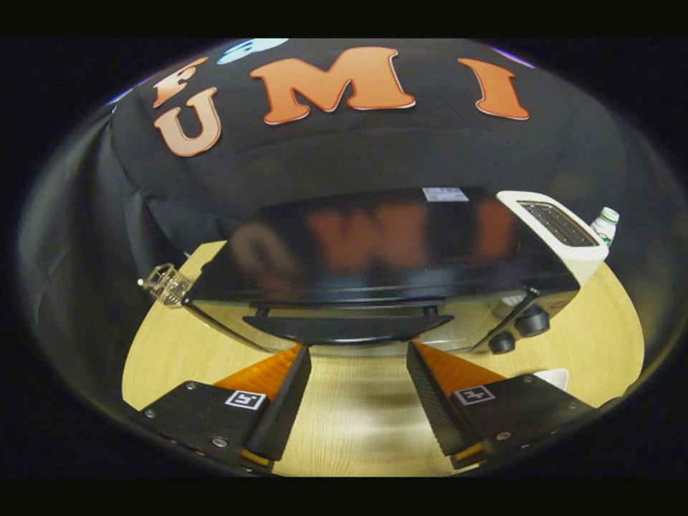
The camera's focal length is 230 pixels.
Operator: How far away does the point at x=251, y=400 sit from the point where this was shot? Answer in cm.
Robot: 7.1 cm
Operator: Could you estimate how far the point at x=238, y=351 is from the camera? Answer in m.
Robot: 0.351 m
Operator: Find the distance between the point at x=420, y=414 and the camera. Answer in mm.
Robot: 222 mm
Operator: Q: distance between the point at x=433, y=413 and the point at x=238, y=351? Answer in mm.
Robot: 369 mm
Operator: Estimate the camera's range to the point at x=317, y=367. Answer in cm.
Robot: 30.6 cm
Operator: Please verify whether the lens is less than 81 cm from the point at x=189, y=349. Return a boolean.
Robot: true
